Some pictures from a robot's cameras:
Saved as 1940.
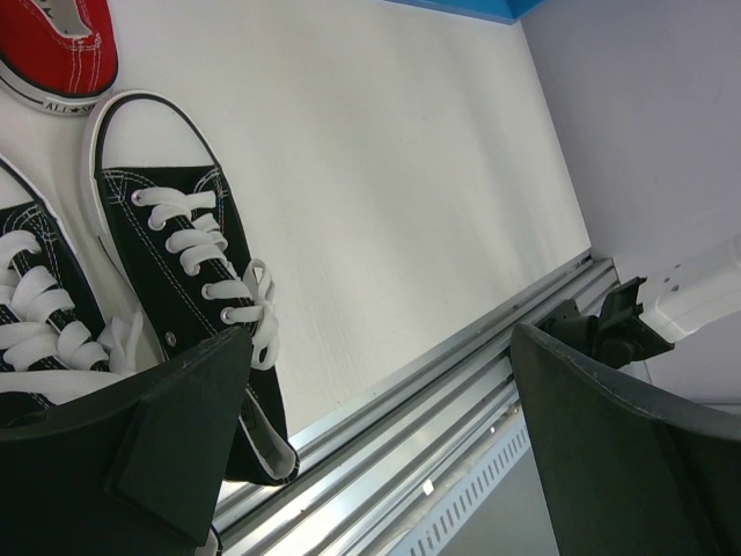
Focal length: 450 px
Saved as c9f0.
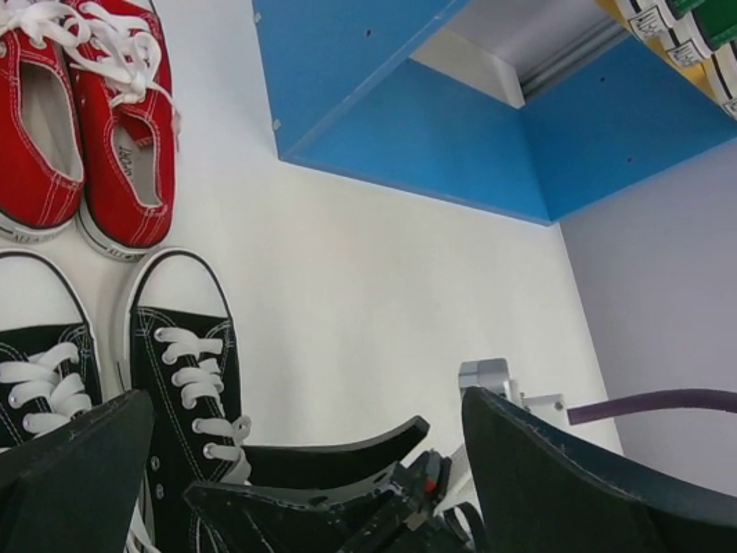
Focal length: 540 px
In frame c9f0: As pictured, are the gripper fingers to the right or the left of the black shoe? right
